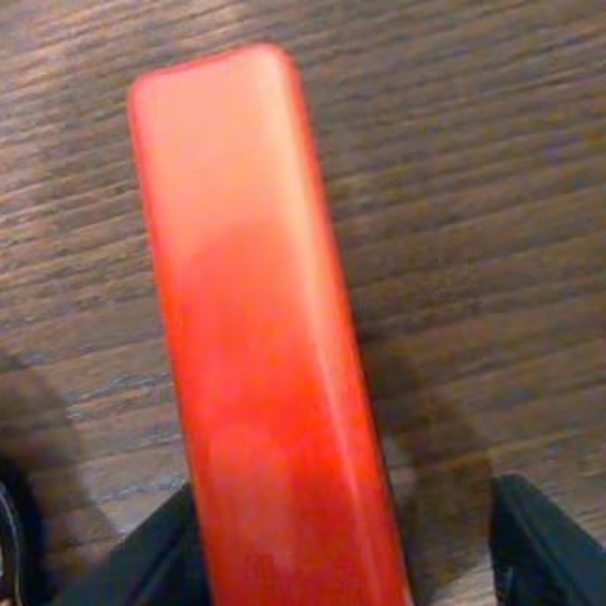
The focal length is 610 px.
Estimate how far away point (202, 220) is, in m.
0.073
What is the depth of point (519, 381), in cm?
10.4
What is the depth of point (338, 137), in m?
0.108
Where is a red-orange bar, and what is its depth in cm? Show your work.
Location: (291, 487)
Endpoints: (173, 369), (352, 331)
Apparent span = sqrt((352 - 173)^2 + (369 - 331)^2) = 183 px
Physical span ≈ 2.1 cm
Depth = focal length * physical span / apparent span = 610 * 2.1 / 183 = 7.0 cm
